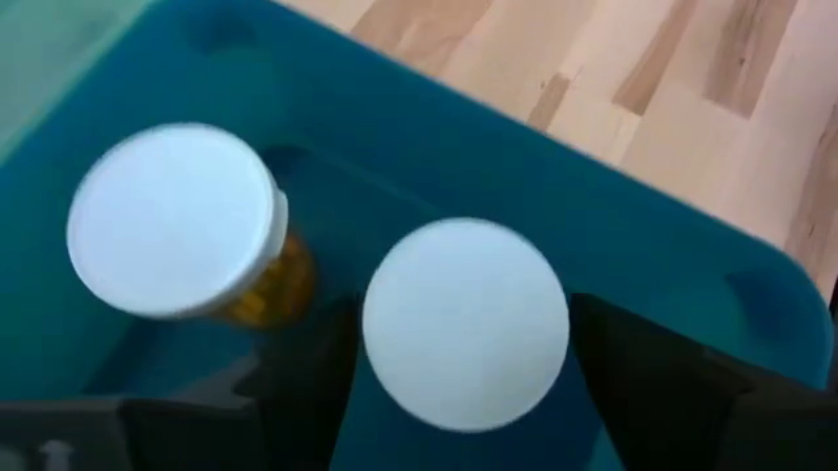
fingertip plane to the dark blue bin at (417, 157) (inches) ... 2
